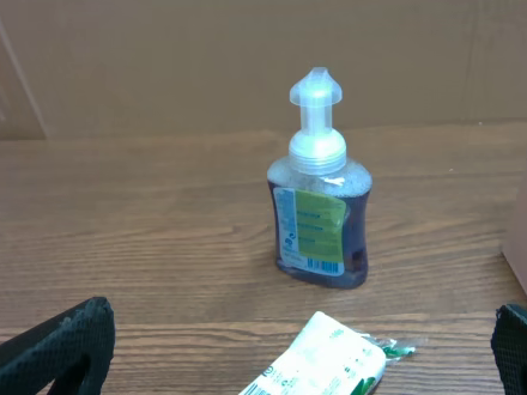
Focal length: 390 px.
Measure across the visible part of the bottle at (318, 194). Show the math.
True size: about 17.2 cm
Opposite edges: (314, 282), (325, 68)
Size in pixels = sqrt((325 - 314)^2 + (282 - 68)^2) = 214 px
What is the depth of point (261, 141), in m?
0.580
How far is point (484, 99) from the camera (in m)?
0.596
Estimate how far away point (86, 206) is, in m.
0.449
